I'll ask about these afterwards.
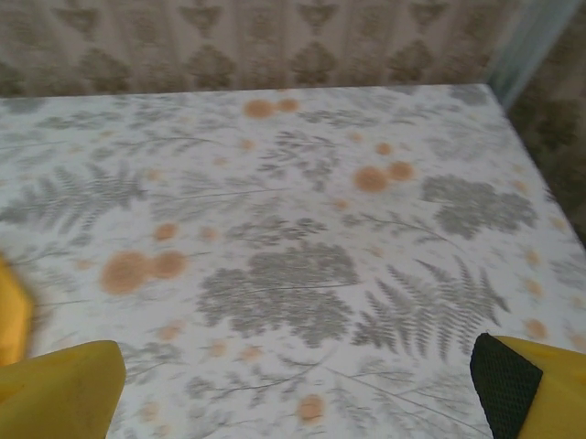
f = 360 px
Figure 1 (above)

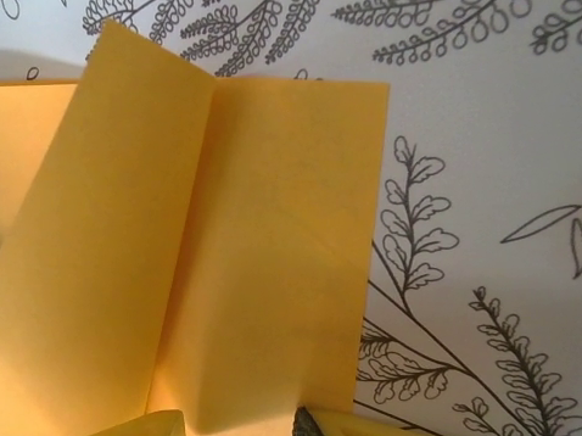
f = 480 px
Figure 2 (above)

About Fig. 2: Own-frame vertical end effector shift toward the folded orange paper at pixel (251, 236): up
